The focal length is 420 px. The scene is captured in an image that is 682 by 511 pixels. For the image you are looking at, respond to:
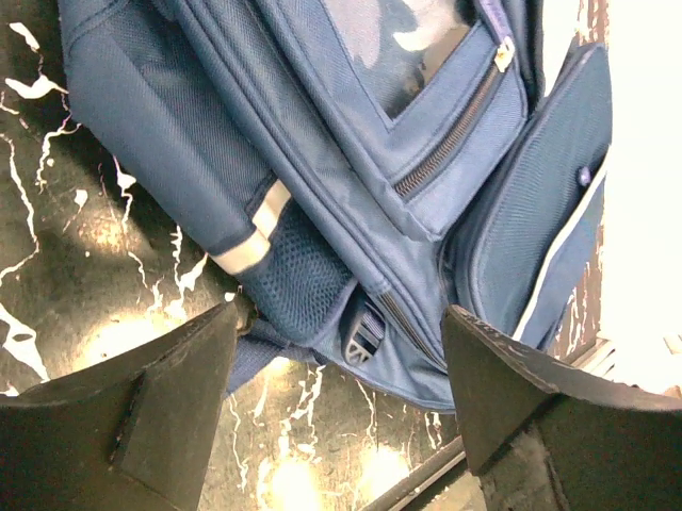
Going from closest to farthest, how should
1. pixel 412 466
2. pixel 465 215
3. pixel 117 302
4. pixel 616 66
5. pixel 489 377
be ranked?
pixel 489 377 → pixel 117 302 → pixel 465 215 → pixel 412 466 → pixel 616 66

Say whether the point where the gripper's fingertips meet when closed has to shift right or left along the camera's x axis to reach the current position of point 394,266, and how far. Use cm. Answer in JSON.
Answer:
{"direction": "right", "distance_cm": 2.8}

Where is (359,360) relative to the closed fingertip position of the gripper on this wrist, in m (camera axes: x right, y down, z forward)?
(0.012, 0.038, 0.087)

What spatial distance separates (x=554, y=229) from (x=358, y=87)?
0.193 meters

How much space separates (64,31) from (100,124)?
30mm

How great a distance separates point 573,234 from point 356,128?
8.68 inches

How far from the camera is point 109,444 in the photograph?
6.8 centimetres

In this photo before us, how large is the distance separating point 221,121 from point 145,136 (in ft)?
0.096

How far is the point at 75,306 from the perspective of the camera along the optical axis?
0.190 m

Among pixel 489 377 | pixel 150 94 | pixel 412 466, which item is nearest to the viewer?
pixel 489 377

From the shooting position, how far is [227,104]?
0.151 metres

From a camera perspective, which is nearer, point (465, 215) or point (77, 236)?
point (77, 236)

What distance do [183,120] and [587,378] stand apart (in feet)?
0.504

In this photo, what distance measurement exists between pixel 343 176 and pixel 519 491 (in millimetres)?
128

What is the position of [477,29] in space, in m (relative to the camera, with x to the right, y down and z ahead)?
(0.065, -0.110, 0.197)

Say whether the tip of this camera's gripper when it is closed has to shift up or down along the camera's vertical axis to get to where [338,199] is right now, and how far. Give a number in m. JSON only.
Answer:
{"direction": "up", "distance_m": 0.045}

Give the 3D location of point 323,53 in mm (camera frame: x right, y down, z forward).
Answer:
(-7, -74, 149)

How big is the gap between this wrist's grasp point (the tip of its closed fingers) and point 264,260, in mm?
51

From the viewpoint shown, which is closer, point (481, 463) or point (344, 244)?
point (481, 463)

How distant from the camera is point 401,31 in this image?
180 millimetres

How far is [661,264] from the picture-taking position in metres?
0.648

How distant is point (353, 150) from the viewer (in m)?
0.164

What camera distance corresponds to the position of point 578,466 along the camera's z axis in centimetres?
6.4

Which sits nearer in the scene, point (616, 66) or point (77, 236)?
point (77, 236)

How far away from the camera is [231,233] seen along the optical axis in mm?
171

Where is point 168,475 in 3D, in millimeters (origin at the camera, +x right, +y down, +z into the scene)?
(-39, 48, 92)

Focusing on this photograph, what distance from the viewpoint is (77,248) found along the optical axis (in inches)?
7.44
